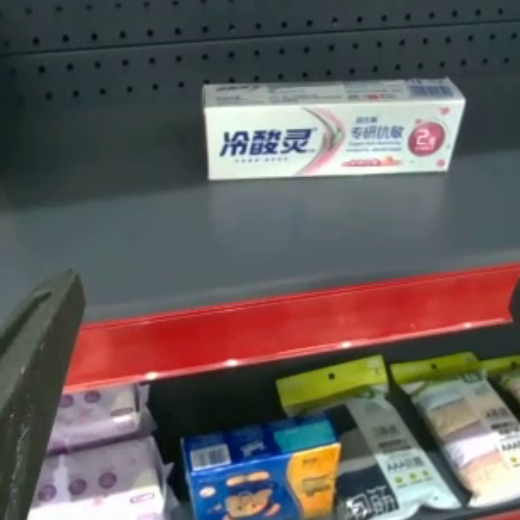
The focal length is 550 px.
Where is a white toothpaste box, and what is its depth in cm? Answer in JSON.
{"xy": [335, 130], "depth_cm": 41.3}
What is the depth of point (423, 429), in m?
0.75
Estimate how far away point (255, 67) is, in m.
0.55
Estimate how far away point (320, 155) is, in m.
0.43
